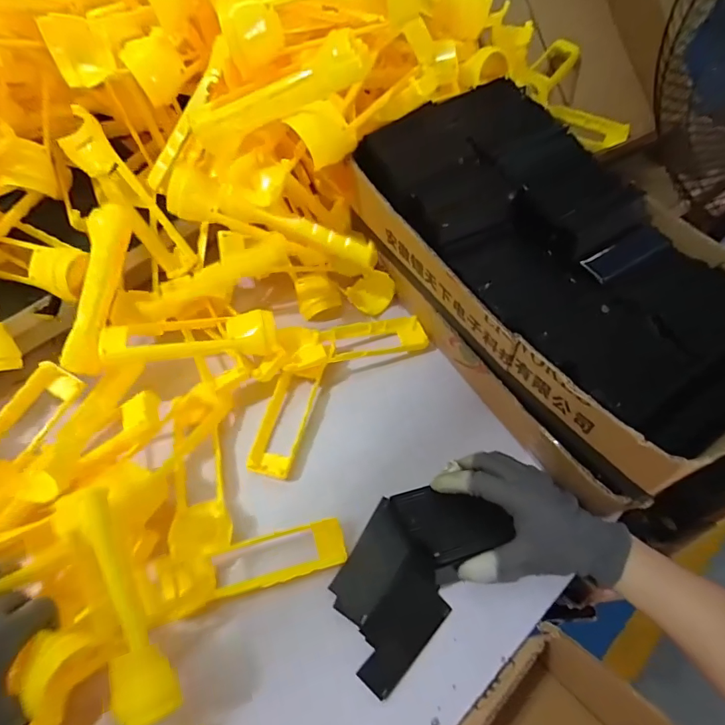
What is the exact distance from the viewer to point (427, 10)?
0.52 meters

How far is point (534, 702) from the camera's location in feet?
1.13

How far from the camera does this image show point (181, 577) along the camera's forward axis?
0.39 m

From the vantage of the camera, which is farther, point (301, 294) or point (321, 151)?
point (301, 294)

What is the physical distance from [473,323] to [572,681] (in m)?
0.33

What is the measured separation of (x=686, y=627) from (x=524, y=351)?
0.24 m

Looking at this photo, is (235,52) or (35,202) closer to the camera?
(235,52)

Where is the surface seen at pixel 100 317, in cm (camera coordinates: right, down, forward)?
(-25.8, -3.9, 46.6)

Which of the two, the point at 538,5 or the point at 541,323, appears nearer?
the point at 541,323

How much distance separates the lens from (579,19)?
742 millimetres

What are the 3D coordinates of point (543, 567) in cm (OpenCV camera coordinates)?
(15.3, 17.4, 34.6)

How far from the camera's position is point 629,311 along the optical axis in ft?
1.23

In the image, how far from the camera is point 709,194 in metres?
0.58

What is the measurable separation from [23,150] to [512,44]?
1.673ft

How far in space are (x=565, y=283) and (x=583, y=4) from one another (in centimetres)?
58.5

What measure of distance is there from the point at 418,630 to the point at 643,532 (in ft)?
1.34

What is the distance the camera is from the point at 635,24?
26.22 inches

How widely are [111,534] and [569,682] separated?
397 millimetres

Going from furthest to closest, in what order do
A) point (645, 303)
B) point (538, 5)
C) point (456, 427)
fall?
point (538, 5)
point (456, 427)
point (645, 303)

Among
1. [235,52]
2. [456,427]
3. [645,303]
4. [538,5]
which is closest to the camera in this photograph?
[645,303]

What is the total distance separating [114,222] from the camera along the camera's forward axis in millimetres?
467

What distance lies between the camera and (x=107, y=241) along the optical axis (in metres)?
0.47

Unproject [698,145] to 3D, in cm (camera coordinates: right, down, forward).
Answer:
(59.8, -37.5, 81.2)
